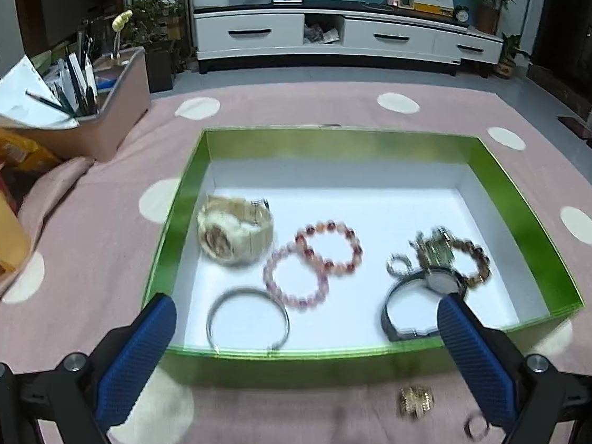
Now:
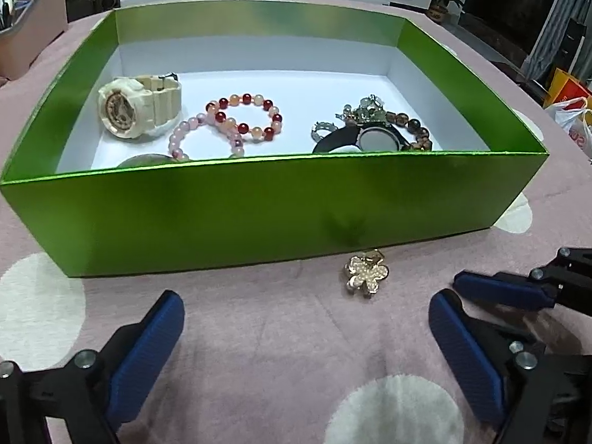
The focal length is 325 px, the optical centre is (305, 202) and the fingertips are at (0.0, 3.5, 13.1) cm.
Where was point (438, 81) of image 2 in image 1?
[502, 212]
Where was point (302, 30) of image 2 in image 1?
[383, 157]
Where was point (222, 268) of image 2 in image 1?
[304, 389]
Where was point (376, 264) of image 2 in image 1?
[425, 396]
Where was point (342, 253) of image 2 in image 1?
[399, 381]
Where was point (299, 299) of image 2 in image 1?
[362, 417]
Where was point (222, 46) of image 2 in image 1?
[309, 170]
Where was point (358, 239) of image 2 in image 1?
[414, 373]
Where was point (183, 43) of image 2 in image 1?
[271, 163]
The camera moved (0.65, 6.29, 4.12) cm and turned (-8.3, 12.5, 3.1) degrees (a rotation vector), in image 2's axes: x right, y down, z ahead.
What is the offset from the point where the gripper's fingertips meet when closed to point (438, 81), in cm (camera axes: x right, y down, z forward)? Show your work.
Same point in image 1: (502, 212)
Lens distortion: too large to triangulate
Depth by eye ≈ 24.4 cm
Right of the camera ≈ 11.3 cm
Down from the camera ≈ -10.2 cm
From the fingertips = (right, down, depth) - fingertips = (11.3, -10.2, 24.4) - (0.0, 3.5, 13.1) = (11.3, -13.7, 11.3) cm
Between the fingers? no
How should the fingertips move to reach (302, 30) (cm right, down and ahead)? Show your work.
Same point in image 1: (383, 157)
Lens distortion: too large to triangulate
Depth by eye ≈ 26.4 cm
Right of the camera ≈ -0.3 cm
Down from the camera ≈ -15.6 cm
From the fingertips = (right, down, depth) - fingertips = (-0.3, -15.6, 26.4) - (0.0, 3.5, 13.1) = (-0.3, -19.1, 13.3) cm
Between the fingers? no
